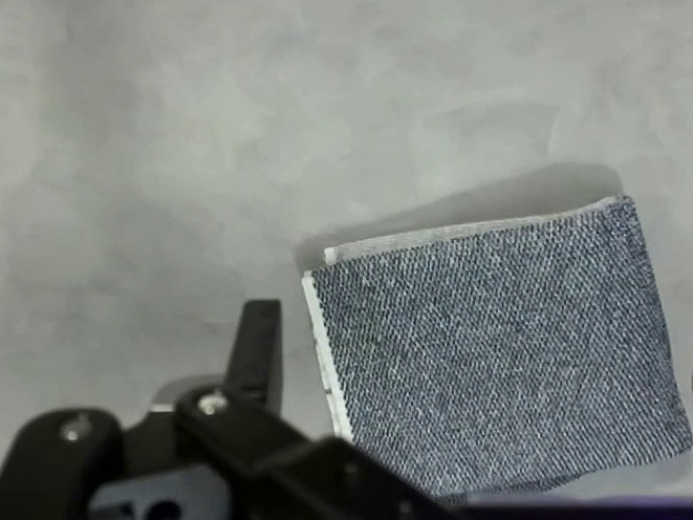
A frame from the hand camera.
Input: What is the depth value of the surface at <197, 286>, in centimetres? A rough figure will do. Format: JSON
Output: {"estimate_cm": 51}
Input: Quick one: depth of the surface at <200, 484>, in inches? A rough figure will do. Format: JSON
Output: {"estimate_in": 4}
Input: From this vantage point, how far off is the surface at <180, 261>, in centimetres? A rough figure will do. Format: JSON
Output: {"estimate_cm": 51}
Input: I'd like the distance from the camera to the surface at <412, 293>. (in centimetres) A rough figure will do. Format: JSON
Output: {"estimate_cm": 47}
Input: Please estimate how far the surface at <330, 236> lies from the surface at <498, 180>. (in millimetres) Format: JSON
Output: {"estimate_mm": 114}
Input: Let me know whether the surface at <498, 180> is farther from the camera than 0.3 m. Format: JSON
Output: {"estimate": true}
